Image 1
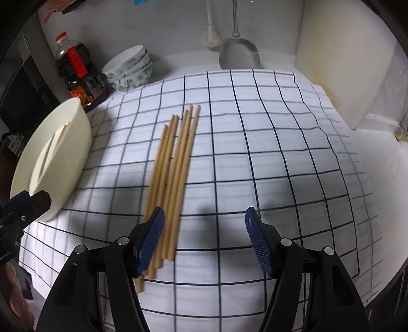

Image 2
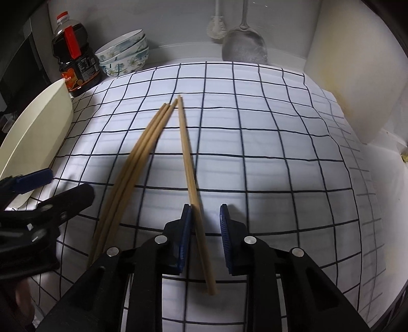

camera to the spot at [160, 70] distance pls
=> about 23.3 cm
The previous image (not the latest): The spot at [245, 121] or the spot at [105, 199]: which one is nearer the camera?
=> the spot at [105, 199]
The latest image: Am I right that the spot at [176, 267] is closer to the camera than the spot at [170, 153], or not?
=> yes
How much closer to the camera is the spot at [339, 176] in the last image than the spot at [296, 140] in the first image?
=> 6.5 cm
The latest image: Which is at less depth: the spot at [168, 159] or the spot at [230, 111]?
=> the spot at [168, 159]
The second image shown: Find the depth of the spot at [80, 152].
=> about 16.9 cm
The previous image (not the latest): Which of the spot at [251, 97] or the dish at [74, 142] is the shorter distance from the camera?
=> the dish at [74, 142]
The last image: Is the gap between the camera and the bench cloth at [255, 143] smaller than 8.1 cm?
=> no
